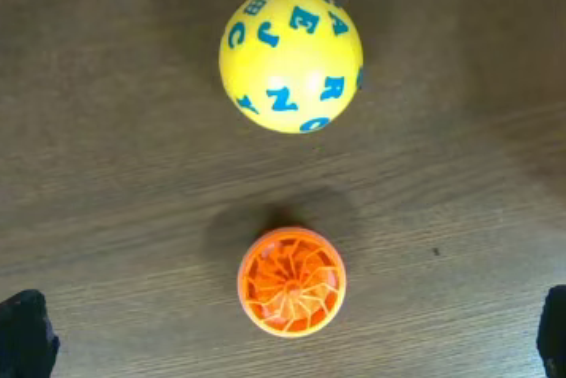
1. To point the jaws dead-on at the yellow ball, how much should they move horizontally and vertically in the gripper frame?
0.4 centimetres left, 1.0 centimetres up
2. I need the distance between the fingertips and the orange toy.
Roughly 14.9 centimetres
